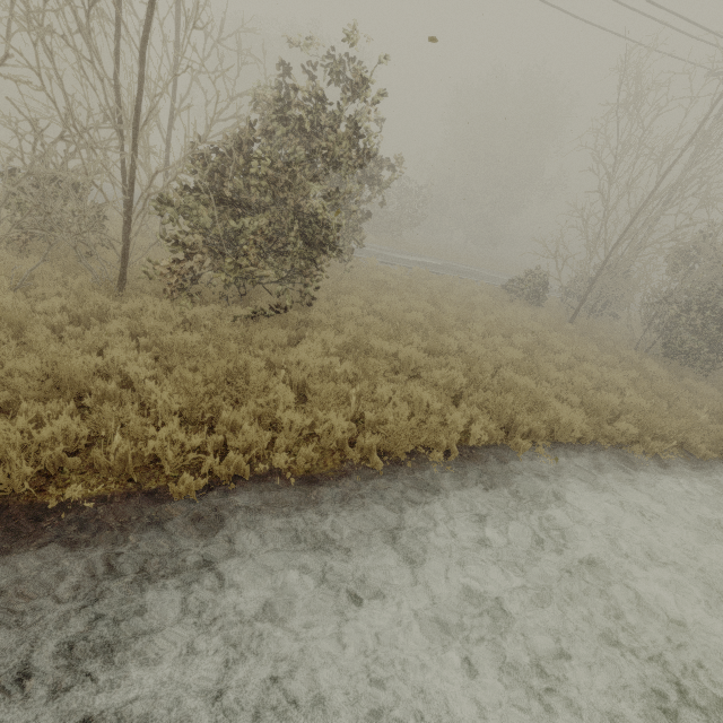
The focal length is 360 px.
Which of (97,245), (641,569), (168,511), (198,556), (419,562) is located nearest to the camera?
(198,556)

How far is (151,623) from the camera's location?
2.94m

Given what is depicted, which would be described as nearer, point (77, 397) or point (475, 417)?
point (77, 397)

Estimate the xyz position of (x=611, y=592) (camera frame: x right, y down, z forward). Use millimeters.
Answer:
(3082, 2846, 4453)

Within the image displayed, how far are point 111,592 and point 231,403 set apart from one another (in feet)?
9.19

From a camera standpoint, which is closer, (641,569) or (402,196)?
(641,569)

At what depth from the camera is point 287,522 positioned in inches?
158

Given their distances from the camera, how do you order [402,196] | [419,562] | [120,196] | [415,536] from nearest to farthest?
1. [419,562]
2. [415,536]
3. [120,196]
4. [402,196]

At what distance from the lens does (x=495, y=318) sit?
551 inches

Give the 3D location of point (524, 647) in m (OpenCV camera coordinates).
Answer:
(1.63, 2.85, 3.60)

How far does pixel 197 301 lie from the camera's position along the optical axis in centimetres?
791

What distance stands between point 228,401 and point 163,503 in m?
2.02

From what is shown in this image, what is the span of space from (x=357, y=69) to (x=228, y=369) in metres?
5.26

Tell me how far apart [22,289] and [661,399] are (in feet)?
50.0

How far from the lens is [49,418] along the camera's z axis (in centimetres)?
415

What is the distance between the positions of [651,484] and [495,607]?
4.87 metres

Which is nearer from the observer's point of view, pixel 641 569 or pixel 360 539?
pixel 360 539

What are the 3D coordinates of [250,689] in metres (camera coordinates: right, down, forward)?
(-0.85, 2.51, 2.76)

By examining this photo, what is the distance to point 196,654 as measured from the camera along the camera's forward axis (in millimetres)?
2855

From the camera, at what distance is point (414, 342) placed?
8.91m

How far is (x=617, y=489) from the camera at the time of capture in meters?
6.28

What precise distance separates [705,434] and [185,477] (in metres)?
11.2

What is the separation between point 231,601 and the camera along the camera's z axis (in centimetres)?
323
